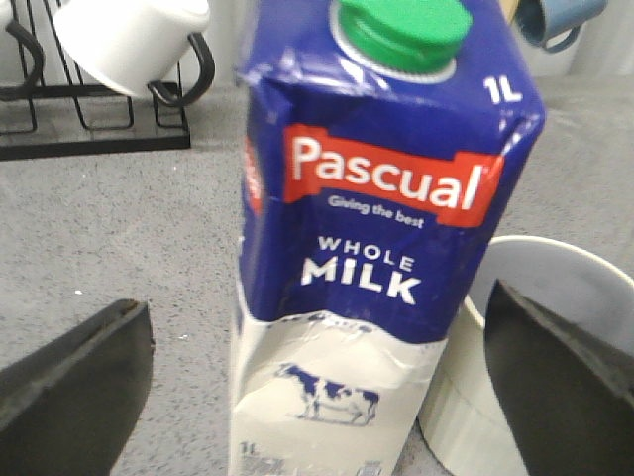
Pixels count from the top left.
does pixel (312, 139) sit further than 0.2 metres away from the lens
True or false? False.
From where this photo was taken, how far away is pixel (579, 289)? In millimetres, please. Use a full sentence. From the lens, pixel (579, 289) is about 226 millimetres away.
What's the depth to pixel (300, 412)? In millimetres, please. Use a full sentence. Pixel (300, 412) appears at a camera distance of 168 millimetres.
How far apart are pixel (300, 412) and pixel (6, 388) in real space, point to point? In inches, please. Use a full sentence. A straight line from pixel (300, 412) to pixel (6, 388) would be 4.7 inches long.
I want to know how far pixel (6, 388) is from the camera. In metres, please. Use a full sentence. The distance between the lens and pixel (6, 388) is 0.064 metres.
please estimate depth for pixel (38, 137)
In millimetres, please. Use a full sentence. In this image, the depth of pixel (38, 137) is roughly 424 millimetres.
